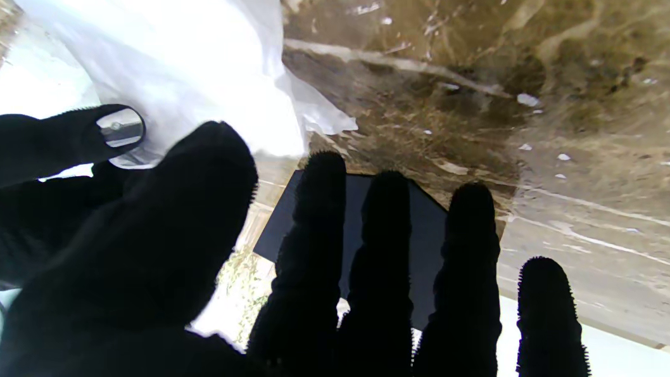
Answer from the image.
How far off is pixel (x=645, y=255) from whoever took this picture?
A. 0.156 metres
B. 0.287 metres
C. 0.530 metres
A

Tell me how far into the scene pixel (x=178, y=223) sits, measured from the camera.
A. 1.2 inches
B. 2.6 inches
B

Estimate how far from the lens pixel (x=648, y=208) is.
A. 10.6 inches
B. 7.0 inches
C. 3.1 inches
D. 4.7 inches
D

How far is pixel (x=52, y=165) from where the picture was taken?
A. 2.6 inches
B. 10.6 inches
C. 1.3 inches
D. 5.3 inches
D

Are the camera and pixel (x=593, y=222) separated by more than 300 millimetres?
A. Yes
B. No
B

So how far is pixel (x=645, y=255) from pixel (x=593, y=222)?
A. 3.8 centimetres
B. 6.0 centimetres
A

